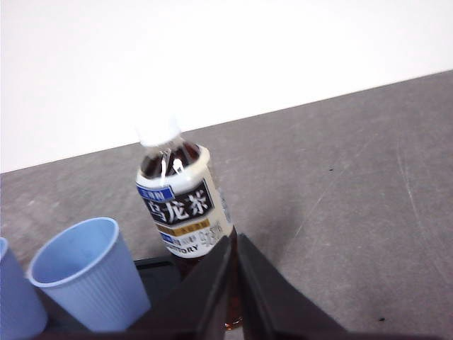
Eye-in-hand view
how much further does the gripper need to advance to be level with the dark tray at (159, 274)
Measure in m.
0.207 m.
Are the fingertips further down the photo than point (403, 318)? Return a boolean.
False.
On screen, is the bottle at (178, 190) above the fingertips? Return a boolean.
True.
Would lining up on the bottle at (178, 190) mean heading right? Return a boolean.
False
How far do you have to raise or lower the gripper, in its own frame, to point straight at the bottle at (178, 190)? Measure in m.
Down by 0.027 m.
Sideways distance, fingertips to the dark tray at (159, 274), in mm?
Left by 87 mm.
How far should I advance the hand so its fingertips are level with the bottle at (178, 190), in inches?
4.2 in.
